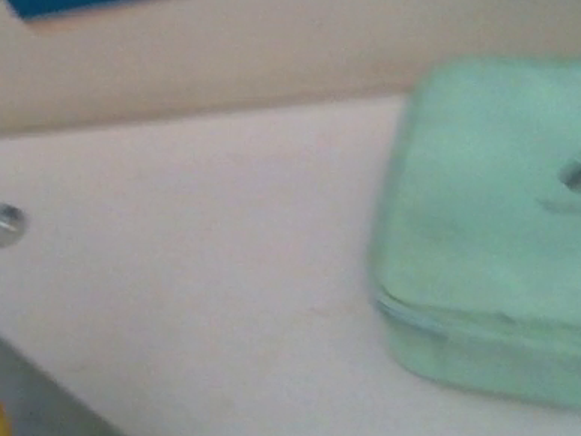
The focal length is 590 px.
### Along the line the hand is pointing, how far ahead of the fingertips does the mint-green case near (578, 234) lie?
roughly 23.8 cm

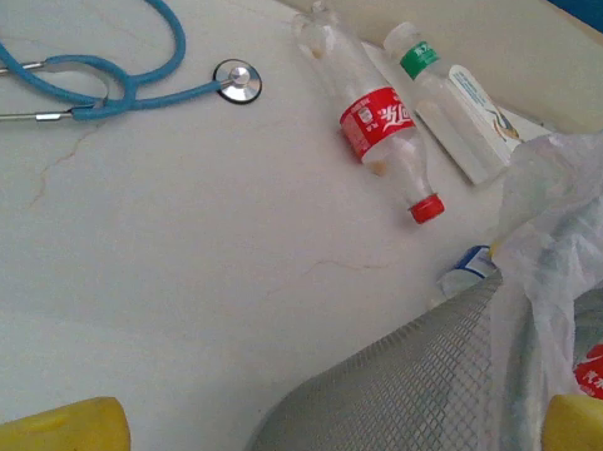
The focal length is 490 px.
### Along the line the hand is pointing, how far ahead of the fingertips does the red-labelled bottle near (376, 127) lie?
roughly 39.0 cm

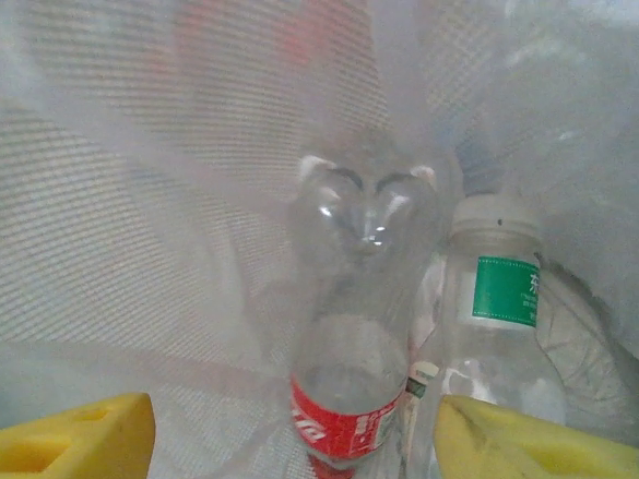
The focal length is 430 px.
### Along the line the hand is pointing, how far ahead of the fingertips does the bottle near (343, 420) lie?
roughly 8.2 cm

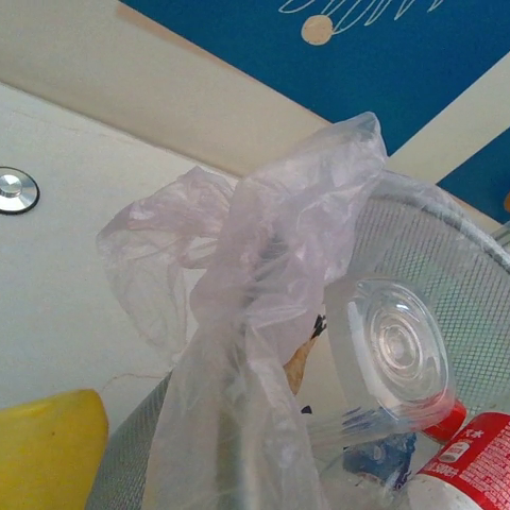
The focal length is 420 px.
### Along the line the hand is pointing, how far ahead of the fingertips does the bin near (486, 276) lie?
roughly 14.3 cm

